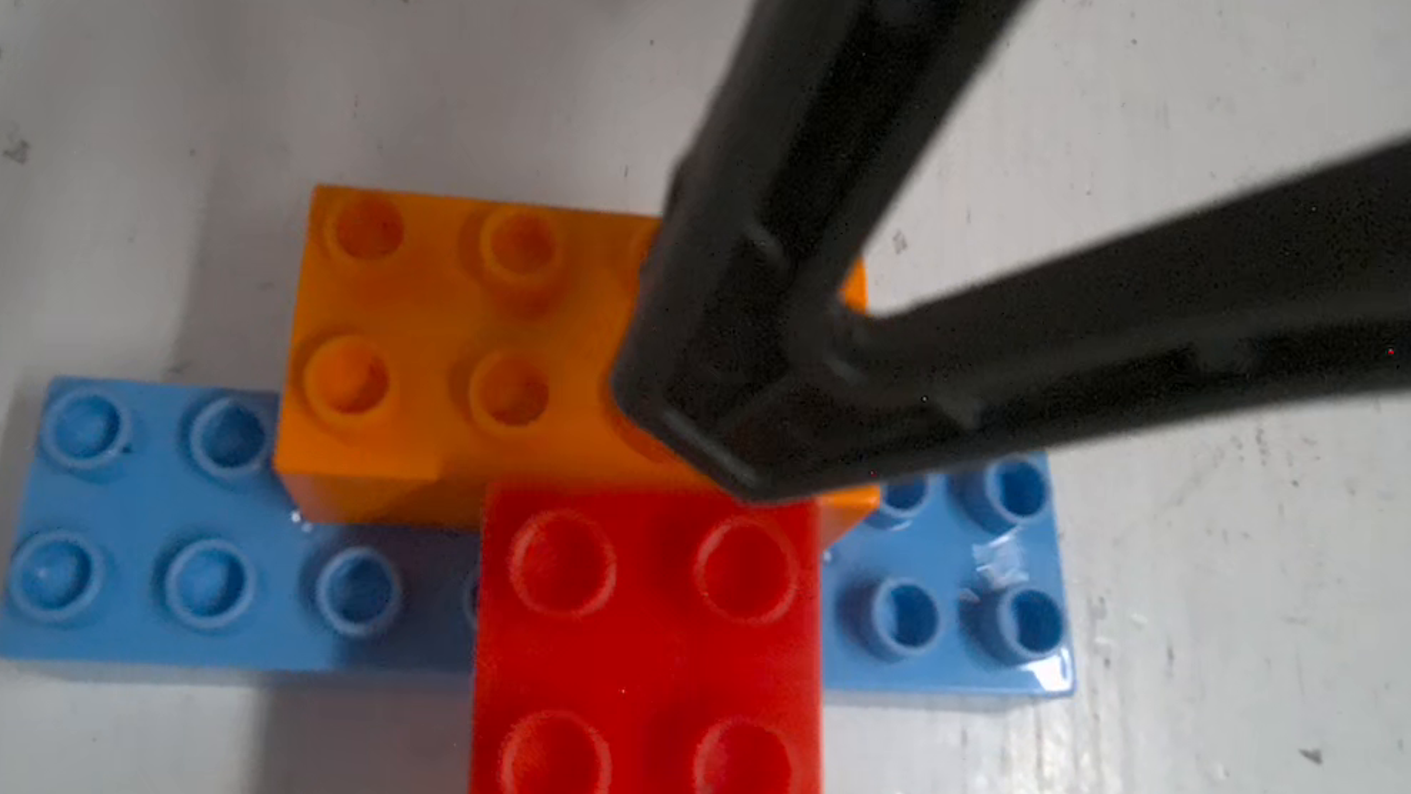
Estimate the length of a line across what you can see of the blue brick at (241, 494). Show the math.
Physical span: about 2.9 cm
Edge pixels: (232, 670), (247, 393)
Span in the image = sqrt((247 - 232)^2 + (670 - 393)^2) = 277 px
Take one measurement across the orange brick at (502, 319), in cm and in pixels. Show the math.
Physical span: about 2.8 cm
Edge pixels: (488, 487), (513, 207)
Span in the image = sqrt((513 - 488)^2 + (487 - 207)^2) = 281 px
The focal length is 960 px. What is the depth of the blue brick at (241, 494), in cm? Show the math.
Depth = focal length * physical span / span in the image = 960 * 2.9 / 277 = 10.1 cm
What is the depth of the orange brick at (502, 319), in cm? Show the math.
Depth = focal length * physical span / span in the image = 960 * 2.8 / 281 = 9.6 cm
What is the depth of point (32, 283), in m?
0.138
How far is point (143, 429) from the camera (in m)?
0.109
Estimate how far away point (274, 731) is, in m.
0.124
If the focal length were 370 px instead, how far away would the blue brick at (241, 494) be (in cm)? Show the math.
Depth = focal length * physical span / span in the image = 370 * 2.9 / 277 = 3.9 cm
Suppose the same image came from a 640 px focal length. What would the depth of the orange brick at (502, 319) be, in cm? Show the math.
Depth = focal length * physical span / span in the image = 640 * 2.8 / 281 = 6.4 cm
